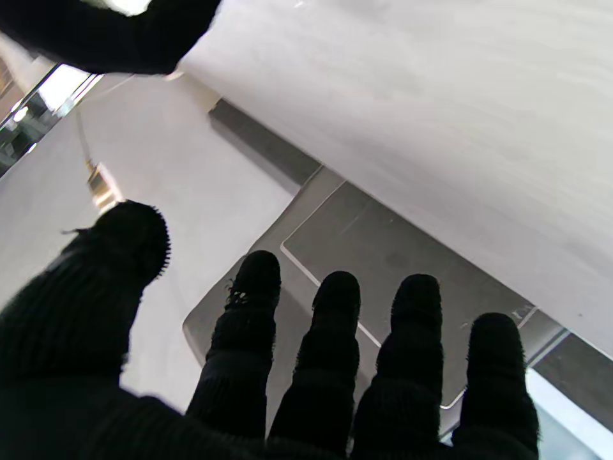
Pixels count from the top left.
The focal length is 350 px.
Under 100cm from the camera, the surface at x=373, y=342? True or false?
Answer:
True
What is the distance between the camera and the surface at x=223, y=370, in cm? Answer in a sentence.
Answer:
From where the picture was taken, the surface at x=223, y=370 is about 10.8cm away.
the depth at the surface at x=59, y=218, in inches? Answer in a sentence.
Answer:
The camera is separated from the surface at x=59, y=218 by 29.3in.
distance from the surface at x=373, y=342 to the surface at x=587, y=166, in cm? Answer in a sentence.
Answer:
distance from the surface at x=373, y=342 to the surface at x=587, y=166 is roughly 32.7cm
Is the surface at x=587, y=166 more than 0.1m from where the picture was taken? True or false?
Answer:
True
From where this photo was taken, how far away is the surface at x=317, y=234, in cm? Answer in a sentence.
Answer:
The estimated depth of the surface at x=317, y=234 from the camera is 52.0cm.
